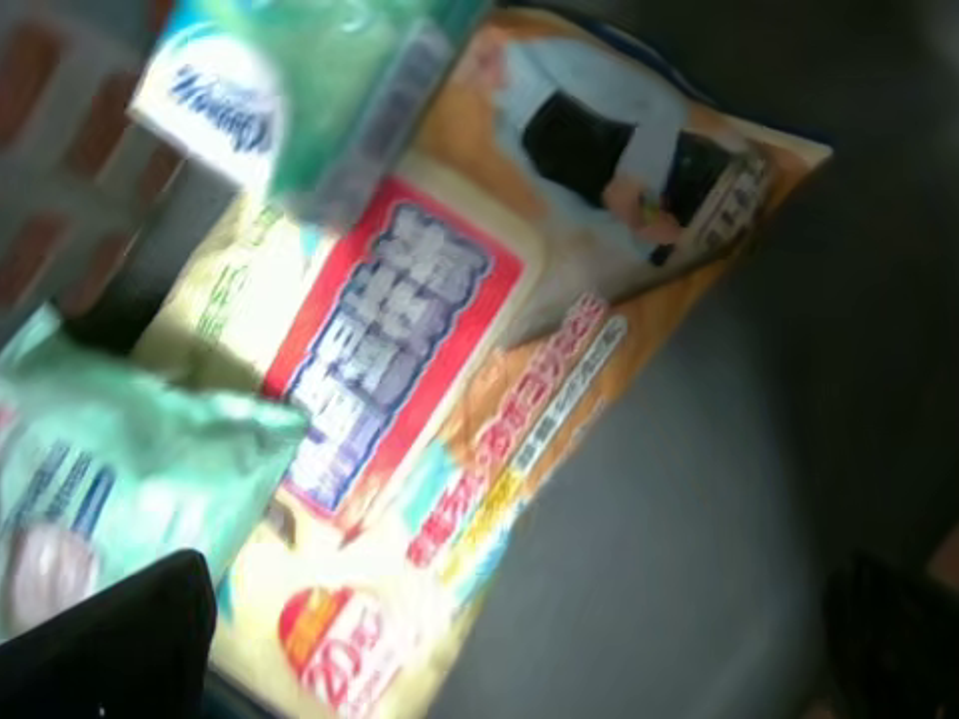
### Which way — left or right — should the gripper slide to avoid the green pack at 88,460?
Right.

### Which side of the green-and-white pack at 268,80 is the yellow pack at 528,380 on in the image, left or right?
Right.

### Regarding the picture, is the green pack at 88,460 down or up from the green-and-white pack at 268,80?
Down.

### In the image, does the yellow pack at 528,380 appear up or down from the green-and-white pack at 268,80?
Down.

